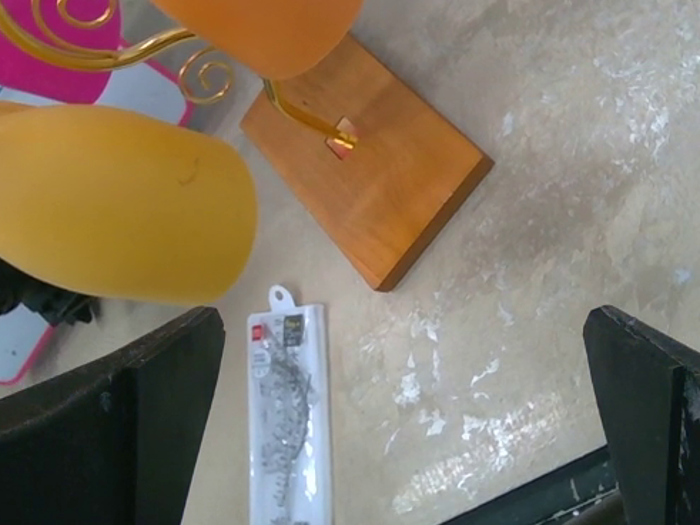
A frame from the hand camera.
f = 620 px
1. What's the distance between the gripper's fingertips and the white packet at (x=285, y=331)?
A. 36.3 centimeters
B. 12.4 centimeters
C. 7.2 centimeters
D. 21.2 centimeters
A
